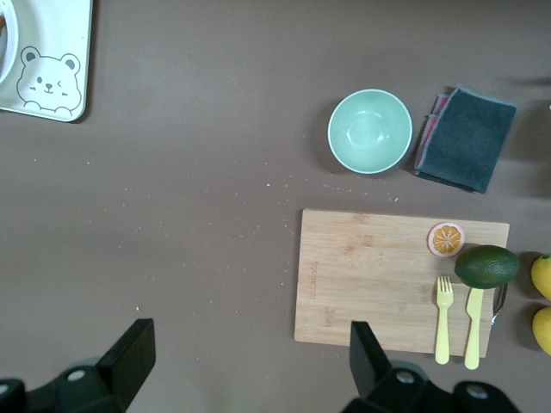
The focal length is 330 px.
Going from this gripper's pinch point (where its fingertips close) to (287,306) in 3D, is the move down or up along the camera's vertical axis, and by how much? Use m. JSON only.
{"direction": "down", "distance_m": 0.116}

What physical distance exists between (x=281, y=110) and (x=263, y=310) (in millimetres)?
348

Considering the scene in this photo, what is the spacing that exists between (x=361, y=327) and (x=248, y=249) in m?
0.45

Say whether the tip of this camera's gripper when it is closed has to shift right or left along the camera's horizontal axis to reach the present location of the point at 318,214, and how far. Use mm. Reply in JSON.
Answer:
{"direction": "right", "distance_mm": 77}

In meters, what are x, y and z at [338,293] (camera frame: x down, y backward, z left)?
(0.146, -0.565, -0.104)

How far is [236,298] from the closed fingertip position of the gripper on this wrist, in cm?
45.4

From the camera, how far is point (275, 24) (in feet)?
1.69

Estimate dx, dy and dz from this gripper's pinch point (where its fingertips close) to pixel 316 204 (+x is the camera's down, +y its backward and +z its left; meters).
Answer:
(-0.066, -0.394, -0.075)

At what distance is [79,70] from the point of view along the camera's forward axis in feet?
1.81

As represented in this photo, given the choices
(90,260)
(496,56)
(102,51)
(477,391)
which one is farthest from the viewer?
(90,260)

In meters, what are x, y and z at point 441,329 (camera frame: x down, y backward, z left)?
(0.205, -0.555, -0.274)

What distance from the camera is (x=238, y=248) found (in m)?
0.58

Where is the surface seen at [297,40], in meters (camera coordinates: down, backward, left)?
(-0.261, -0.517, -0.031)

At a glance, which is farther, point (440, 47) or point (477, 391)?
point (440, 47)

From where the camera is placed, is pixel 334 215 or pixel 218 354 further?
pixel 218 354

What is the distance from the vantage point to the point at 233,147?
0.56 m

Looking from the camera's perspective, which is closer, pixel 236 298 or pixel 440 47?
pixel 440 47

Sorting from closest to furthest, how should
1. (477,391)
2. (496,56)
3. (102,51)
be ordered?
(477,391)
(496,56)
(102,51)

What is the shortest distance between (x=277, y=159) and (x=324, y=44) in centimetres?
19.2

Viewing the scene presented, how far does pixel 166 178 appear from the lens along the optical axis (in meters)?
0.57

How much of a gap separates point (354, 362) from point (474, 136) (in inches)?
18.98

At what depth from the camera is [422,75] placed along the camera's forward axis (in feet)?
1.67

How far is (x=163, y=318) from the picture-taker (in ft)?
2.04

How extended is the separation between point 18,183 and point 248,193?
0.43 meters

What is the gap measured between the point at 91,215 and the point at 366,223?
48.4cm

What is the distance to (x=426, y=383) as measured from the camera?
103mm

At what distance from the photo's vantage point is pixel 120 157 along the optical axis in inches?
22.69
